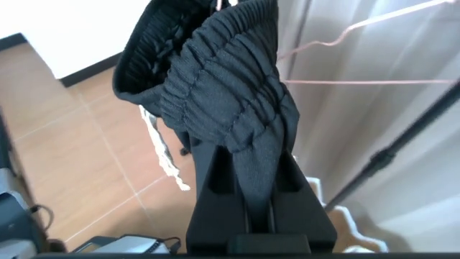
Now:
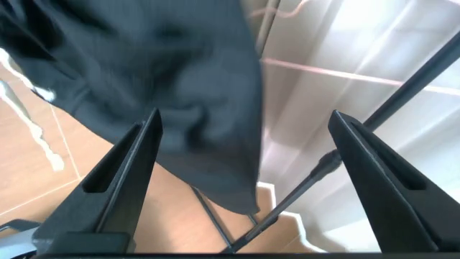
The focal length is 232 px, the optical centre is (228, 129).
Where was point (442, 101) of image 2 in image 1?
out of view
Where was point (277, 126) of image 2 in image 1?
[316, 124]
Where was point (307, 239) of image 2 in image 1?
[358, 230]
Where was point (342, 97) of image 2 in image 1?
[383, 90]
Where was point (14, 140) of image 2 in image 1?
[78, 163]
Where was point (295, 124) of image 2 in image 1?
[335, 121]
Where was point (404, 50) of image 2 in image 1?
[449, 40]
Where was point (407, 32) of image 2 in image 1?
[451, 22]
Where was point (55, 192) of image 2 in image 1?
[119, 206]
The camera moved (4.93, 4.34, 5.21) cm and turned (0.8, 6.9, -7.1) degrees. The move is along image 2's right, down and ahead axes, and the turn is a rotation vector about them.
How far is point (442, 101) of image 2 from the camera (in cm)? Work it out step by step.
Match in image 1: out of view, so can't triangulate
Depth: about 49.0 cm
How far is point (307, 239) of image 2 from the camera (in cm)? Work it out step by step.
Match in image 1: (358, 230)
Lens distortion: small
Corrected for the turn = (358, 230) rotated by (-0.8, -6.9, 7.1) degrees = (312, 241)
Disparity in x = 312 - 307 = 5 px, too small to triangulate
Depth: about 115.7 cm
